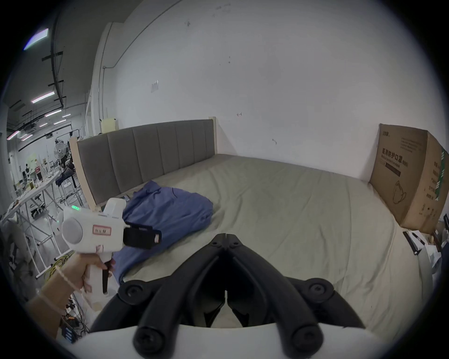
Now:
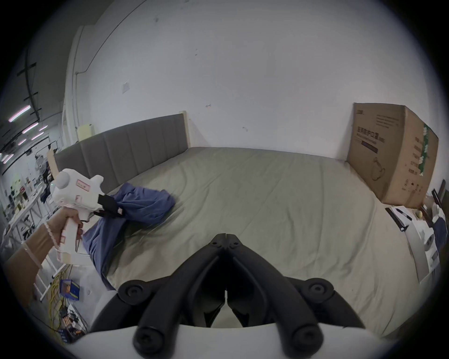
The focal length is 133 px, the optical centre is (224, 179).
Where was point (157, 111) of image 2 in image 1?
[186, 113]
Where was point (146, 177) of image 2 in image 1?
[173, 178]
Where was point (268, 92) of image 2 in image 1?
[300, 107]
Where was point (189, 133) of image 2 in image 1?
[217, 139]
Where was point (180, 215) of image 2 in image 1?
[213, 223]
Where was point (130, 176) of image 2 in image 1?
[156, 175]
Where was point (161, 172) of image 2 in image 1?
[189, 175]
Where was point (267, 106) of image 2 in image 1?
[298, 120]
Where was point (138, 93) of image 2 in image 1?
[168, 94]
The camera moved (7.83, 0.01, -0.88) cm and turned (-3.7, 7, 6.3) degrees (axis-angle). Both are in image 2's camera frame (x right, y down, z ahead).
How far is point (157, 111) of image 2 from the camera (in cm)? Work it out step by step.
Match in image 1: (186, 113)
Lens distortion: too large to triangulate
Estimated depth ≈ 127.7 cm
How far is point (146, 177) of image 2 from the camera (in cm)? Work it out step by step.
Match in image 1: (173, 178)
Lens distortion: too large to triangulate
Estimated depth ≈ 73.0 cm
